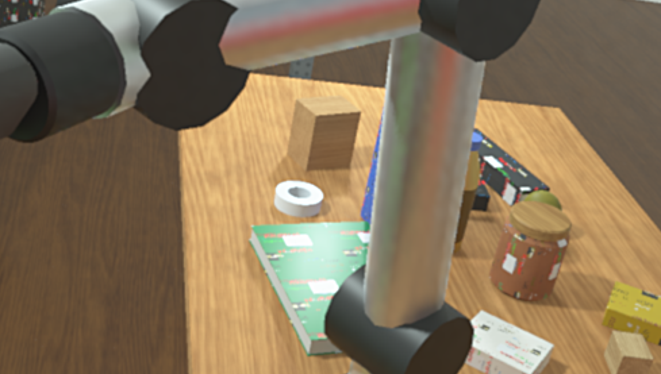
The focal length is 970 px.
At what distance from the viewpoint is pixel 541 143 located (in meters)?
1.610

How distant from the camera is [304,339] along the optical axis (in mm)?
1015

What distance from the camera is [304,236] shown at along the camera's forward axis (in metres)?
1.172

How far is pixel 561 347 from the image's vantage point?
1.093 m

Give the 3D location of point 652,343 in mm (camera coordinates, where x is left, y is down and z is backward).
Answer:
(-383, 187, -1132)

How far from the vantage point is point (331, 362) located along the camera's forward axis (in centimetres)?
100.2

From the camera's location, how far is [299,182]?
4.255 ft

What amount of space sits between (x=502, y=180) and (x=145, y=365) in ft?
3.621

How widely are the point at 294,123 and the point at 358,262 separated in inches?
12.28

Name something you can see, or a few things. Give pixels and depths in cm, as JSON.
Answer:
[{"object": "box", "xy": [645, 315], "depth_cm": 113.6}, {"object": "block", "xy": [627, 357], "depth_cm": 103.9}]

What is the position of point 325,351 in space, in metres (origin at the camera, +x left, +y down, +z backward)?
(0.005, 0.171, -1.012)

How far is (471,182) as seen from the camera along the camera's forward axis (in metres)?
1.192

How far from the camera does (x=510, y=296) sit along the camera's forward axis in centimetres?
116.9
